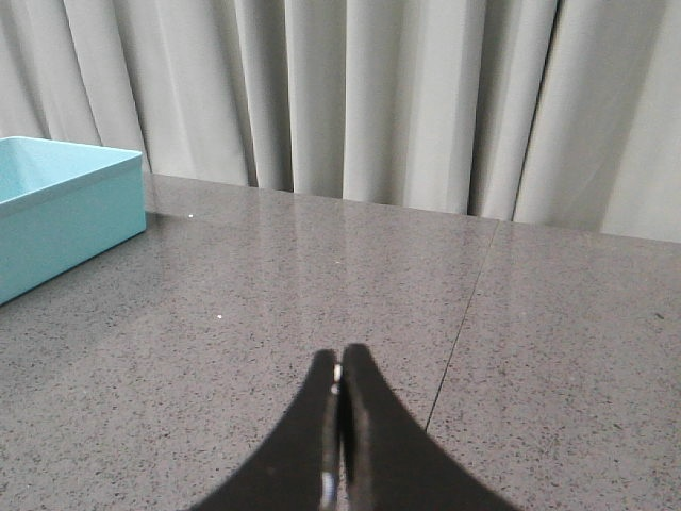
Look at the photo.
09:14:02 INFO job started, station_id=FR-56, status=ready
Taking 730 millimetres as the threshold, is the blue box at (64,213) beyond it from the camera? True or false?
false
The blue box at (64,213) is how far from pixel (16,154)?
253 millimetres
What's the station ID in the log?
The station ID is FR-56.
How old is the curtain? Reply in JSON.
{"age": null, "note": "can't tell from the photo"}
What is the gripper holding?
Nothing
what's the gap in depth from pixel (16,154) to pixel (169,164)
174 millimetres
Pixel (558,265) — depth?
588 millimetres
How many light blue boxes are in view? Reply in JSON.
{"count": 1}
